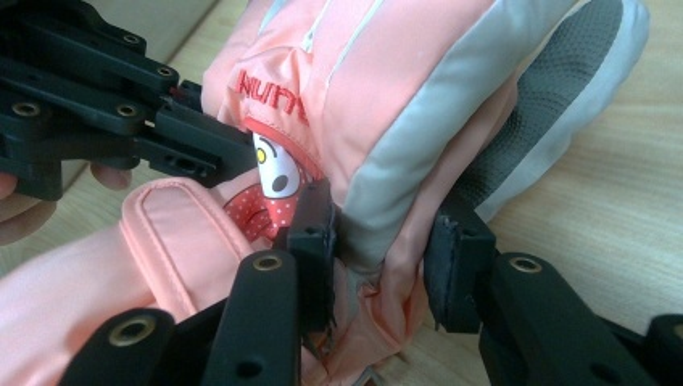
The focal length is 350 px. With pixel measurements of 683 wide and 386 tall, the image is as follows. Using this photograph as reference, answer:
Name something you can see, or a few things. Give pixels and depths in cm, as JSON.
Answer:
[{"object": "glove", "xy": [387, 89], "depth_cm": 6.8}]

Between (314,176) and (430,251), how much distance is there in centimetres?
3.5

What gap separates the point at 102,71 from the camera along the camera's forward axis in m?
0.111

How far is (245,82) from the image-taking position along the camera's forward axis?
0.094 m

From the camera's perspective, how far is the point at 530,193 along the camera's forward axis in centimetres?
13.5

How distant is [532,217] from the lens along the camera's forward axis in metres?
0.131

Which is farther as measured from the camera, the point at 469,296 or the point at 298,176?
the point at 298,176

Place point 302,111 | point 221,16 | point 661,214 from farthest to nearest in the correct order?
point 221,16, point 661,214, point 302,111

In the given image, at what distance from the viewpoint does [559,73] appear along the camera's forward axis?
92mm

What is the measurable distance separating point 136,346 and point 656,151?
165 mm

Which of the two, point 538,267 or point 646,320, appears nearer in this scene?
point 538,267

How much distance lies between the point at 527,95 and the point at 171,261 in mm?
103

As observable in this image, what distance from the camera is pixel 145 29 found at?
0.257 m

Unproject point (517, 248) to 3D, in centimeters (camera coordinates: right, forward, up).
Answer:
(6.5, 12.8, -2.1)

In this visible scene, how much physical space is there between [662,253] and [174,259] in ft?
0.483

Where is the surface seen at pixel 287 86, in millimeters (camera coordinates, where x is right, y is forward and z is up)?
(-14, 91, 28)

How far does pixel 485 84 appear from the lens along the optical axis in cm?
6.6

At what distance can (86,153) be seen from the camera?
10.4 centimetres
